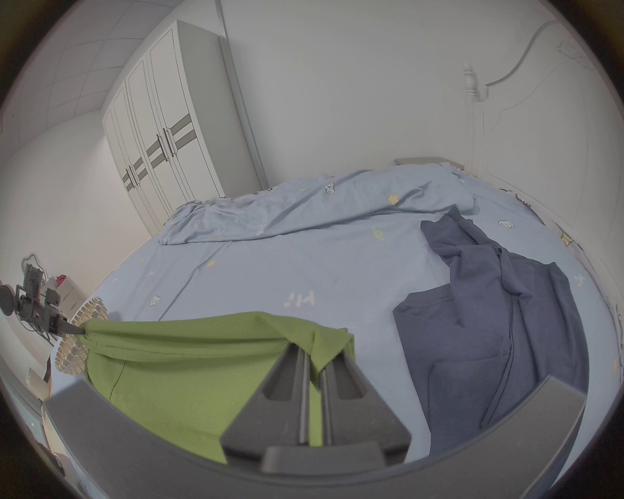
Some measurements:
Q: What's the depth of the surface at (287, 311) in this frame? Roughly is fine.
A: 25 centimeters
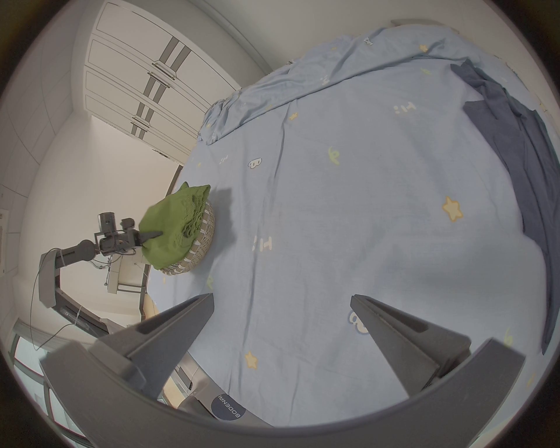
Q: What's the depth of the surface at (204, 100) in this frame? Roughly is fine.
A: 96 centimeters
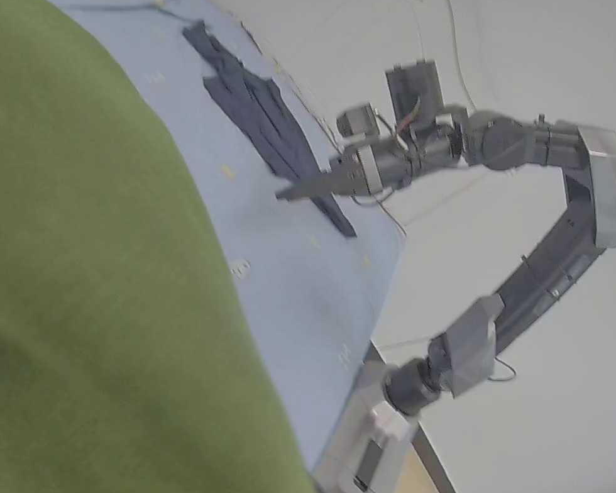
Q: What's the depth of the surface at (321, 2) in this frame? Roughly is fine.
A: 102 centimeters
